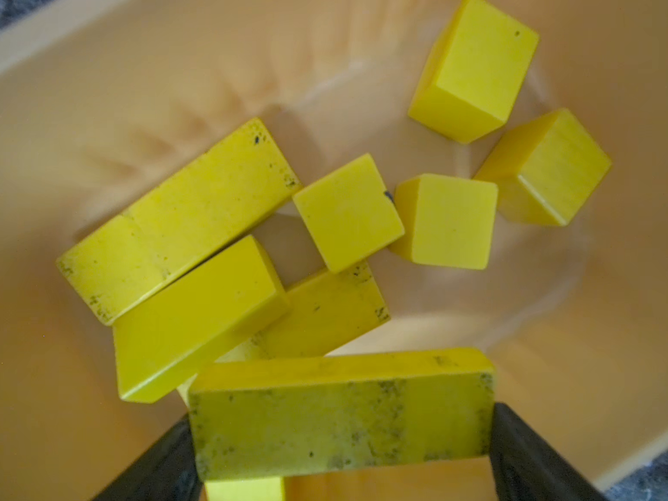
### Which of the gripper's sides, left or right, faces the yellow block located at (206, 205) from the wrist camera's view?
Left

### With y pointing up, when moving the mouse from the long yellow bar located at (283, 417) to the yellow block located at (206, 205), is the vertical offset positive or negative?
Positive

### One statement says the yellow block located at (206, 205) is right of the image centre; another says it is left. Which should be accepted, the first or the second?
The second

